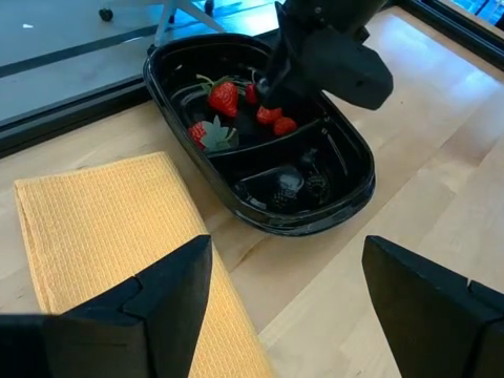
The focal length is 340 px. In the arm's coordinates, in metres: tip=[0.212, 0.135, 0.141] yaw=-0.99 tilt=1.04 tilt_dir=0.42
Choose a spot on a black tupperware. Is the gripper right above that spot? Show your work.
Black tupperware: at (293, 182)
Spot straight below the gripper: (216, 349)
Offset right in the picture ≈ 0.063 m
Offset up in the picture ≈ 0.149 m
Picture right, in the arm's axes = (cos(yaw), sin(yaw)) = (cos(-0.99), sin(-0.99)) = (0.549, -0.836)
Picture up, in the arm's axes = (-sin(yaw), cos(yaw)) = (0.836, 0.549)
Move = offset right * picture right + offset up * picture up = 0.063 * (0.549, -0.836) + 0.149 * (0.836, 0.549) = (0.159, 0.029) m
Goal = tip + move = (0.212, 0.135) + (0.159, 0.029) = (0.371, 0.164) m
Distance to move = sqrt(0.159^2 + 0.029^2) = 0.162 m
Lined up (within 0.02 m)? 0.162 >= 0.02, so no
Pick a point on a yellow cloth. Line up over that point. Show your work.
Yellow cloth: at (108, 215)
Spot straight below the gripper: (216, 349)
Offset right in the picture ≈ -0.082 m
Offset up in the picture ≈ 0.081 m
Picture right, in the arm's axes = (cos(yaw), sin(yaw)) = (cos(-0.99), sin(-0.99)) = (0.549, -0.836)
Picture up, in the arm's axes = (-sin(yaw), cos(yaw)) = (0.836, 0.549)
Move = offset right * picture right + offset up * picture up = -0.082 * (0.549, -0.836) + 0.081 * (0.836, 0.549) = (0.023, 0.113) m
Goal = tip + move = (0.212, 0.135) + (0.023, 0.113) = (0.235, 0.248) m
Distance to move = sqrt(0.023^2 + 0.113^2) = 0.115 m
Lined up before the move (within 0.02 m)? 0.115 >= 0.02, so no
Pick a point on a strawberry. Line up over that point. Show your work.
Strawberry: at (284, 122)
Spot straight below the gripper: (216, 349)
Offset right in the picture ≈ 0.057 m
Offset up in the picture ≈ 0.223 m
Picture right, in the arm's axes = (cos(yaw), sin(yaw)) = (cos(-0.99), sin(-0.99)) = (0.549, -0.836)
Picture up, in the arm's axes = (-sin(yaw), cos(yaw)) = (0.836, 0.549)
Move = offset right * picture right + offset up * picture up = 0.057 * (0.549, -0.836) + 0.223 * (0.836, 0.549) = (0.218, 0.075) m
Goal = tip + move = (0.212, 0.135) + (0.218, 0.075) = (0.430, 0.210) m
Distance to move = sqrt(0.218^2 + 0.075^2) = 0.231 m
Lined up before the move (within 0.02 m)? 0.231 >= 0.02, so no
